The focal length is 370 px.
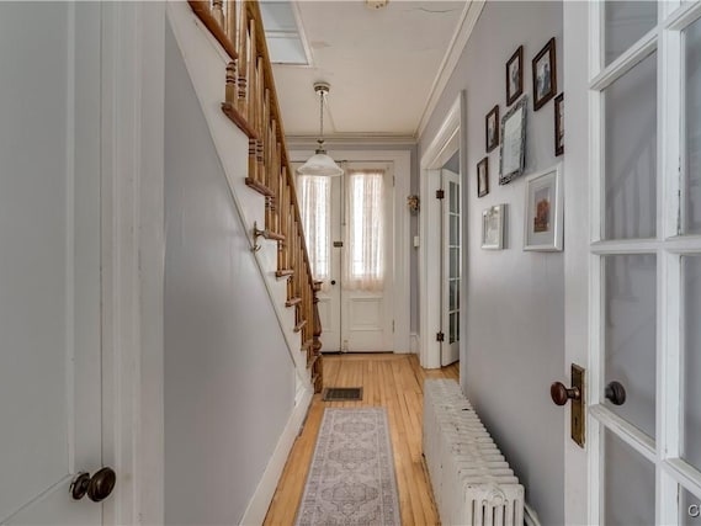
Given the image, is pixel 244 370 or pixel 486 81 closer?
pixel 244 370

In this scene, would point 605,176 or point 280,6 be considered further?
point 280,6

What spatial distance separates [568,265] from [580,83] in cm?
39

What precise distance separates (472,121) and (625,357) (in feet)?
5.95

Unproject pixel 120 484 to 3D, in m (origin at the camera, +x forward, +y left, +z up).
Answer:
(0.70, 0.44, -0.42)

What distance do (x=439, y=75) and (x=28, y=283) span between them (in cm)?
313

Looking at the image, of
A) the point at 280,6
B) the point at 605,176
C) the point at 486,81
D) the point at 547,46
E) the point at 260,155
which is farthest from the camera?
the point at 280,6

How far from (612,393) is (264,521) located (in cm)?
159

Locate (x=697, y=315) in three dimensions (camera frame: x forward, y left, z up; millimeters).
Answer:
(569, -519, -79)

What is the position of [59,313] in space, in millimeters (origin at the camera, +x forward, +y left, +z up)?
(601, 475, -82)

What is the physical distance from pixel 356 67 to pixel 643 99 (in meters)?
2.58

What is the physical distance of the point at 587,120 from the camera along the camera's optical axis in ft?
2.52

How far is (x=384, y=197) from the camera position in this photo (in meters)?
4.59

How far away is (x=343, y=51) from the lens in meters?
2.67

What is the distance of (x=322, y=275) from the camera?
15.1ft

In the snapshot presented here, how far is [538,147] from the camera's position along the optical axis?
135 cm

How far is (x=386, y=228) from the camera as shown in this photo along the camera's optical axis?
459 cm

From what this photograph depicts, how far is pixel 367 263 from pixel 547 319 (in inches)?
131

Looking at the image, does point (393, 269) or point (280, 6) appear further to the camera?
point (393, 269)

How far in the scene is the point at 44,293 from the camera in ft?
1.88

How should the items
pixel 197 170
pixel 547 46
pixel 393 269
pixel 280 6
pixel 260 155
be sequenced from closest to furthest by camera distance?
pixel 197 170
pixel 547 46
pixel 260 155
pixel 280 6
pixel 393 269

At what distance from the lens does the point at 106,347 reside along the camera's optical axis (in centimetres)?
67

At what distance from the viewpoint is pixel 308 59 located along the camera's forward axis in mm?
2781
